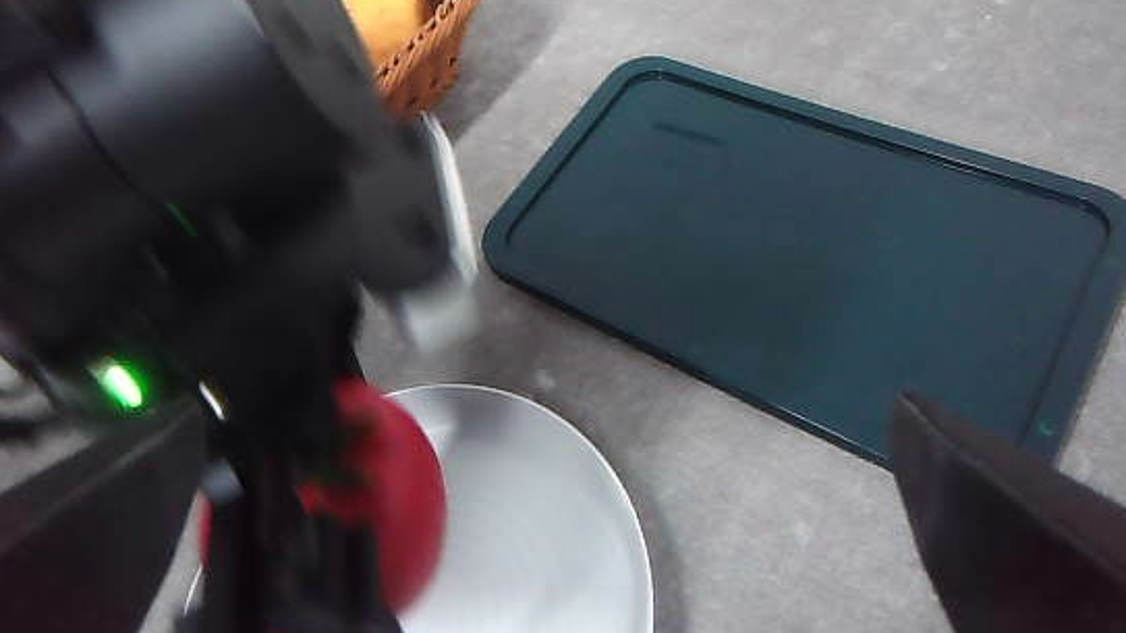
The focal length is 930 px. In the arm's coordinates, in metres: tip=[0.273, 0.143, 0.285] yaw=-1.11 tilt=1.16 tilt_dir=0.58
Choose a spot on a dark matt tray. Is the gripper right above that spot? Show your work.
Dark matt tray: at (807, 256)
Going straight down, the gripper lands: below the image
Offset right in the image ≈ 0.063 m
Offset up in the image ≈ 0.215 m
Image right, in the arm's axes = (cos(yaw), sin(yaw)) = (cos(-1.11), sin(-1.11)) = (0.445, -0.896)
Image up, in the arm's axes = (-sin(yaw), cos(yaw)) = (0.896, 0.445)
Move = offset right * image right + offset up * image up = 0.063 * (0.445, -0.896) + 0.215 * (0.896, 0.445) = (0.221, 0.039) m
Goal = tip + move = (0.273, 0.143) + (0.221, 0.039) = (0.494, 0.182) m
Length of the move = sqrt(0.221^2 + 0.039^2) = 0.224 m
Lined up (within 0.02 m)? 0.224 >= 0.02, so no
